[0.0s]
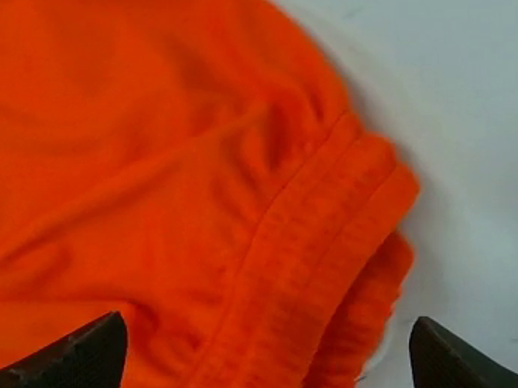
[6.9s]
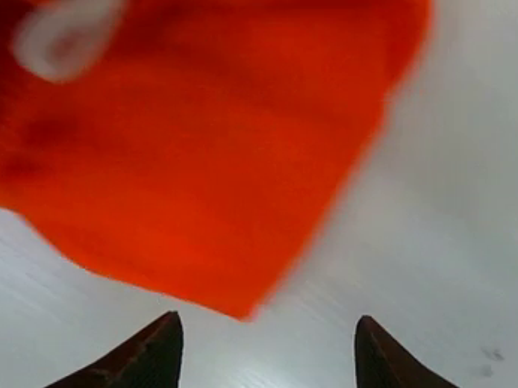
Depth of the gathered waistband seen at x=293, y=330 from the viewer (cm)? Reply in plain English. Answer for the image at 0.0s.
I'd say 23.0 centimetres.
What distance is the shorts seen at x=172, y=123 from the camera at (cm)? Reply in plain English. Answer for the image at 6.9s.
Depth: 22.4 centimetres.
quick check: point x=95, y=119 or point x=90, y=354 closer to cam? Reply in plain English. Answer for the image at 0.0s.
Point x=90, y=354.
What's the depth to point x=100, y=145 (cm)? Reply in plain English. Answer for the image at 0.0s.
I'd estimate 27.3 centimetres.
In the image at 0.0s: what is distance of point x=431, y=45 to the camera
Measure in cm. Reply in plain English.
25.2 centimetres, roughly.
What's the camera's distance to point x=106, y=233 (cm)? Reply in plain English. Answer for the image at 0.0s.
About 27.5 centimetres.
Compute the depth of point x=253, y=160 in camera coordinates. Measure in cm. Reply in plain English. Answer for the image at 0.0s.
25.7 centimetres.
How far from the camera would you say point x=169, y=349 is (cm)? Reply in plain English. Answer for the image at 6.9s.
It's 13.7 centimetres away.
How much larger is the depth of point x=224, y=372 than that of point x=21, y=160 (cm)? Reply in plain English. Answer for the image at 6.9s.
Point x=224, y=372 sits 6.7 centimetres further back.
